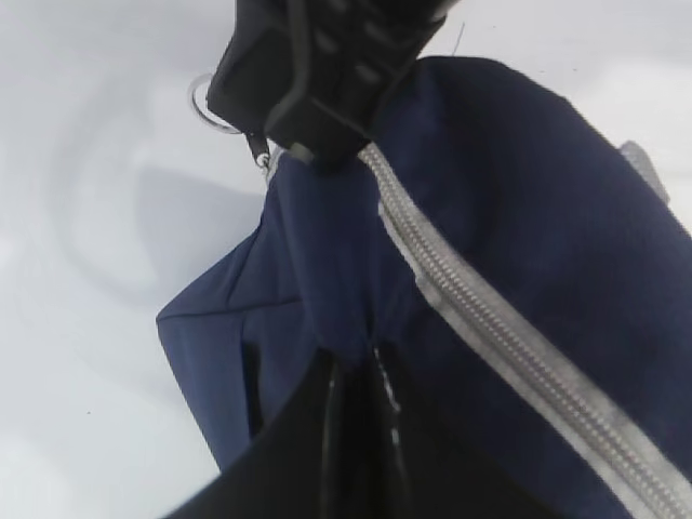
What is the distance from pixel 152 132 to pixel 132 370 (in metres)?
0.154

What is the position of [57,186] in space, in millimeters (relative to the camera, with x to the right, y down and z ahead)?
(-186, -36, 346)

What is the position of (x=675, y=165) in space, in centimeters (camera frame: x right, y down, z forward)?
(22.0, -5.1, 35.9)

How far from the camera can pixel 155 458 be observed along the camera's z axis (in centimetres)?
30.5

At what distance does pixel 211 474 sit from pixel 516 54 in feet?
1.101

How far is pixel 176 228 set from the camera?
1.114ft

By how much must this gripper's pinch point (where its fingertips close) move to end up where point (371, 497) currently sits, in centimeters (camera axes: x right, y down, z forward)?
(0.2, 1.3, -2.8)

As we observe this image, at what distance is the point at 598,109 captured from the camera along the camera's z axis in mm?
367

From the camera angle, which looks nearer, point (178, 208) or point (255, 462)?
point (255, 462)

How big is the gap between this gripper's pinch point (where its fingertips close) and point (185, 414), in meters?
0.224

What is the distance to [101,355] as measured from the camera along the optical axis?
12.58 inches

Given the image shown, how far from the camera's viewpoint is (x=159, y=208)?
0.343 m

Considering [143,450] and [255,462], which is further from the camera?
[143,450]

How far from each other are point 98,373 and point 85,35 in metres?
0.232

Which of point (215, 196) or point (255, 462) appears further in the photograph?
point (215, 196)

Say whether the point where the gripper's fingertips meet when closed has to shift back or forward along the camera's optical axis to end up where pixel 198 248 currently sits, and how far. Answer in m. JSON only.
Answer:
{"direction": "forward", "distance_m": 0.216}

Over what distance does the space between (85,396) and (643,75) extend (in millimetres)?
419

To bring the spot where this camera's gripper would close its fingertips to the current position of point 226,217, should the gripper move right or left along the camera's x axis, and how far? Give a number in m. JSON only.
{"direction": "left", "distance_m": 0.079}

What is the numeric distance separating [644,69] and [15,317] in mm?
444

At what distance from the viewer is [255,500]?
0.208 ft

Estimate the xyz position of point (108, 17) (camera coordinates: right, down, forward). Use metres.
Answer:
(-0.167, -0.157, 0.377)

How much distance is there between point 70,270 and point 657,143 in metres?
0.391

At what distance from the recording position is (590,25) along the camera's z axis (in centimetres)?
38.3

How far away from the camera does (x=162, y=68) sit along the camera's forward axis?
36.8 centimetres

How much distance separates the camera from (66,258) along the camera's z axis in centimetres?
33.4
